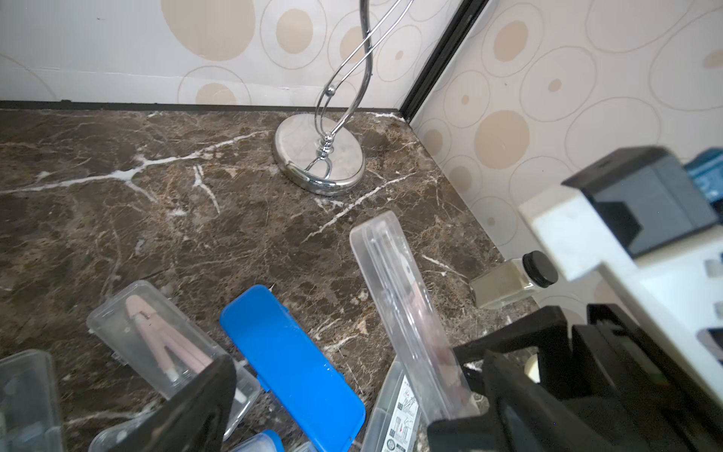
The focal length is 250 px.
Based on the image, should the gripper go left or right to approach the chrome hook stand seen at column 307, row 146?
left

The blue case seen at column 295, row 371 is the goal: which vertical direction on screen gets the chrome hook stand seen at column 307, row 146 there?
down

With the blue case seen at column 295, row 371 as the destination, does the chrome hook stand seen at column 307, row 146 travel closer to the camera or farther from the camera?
closer

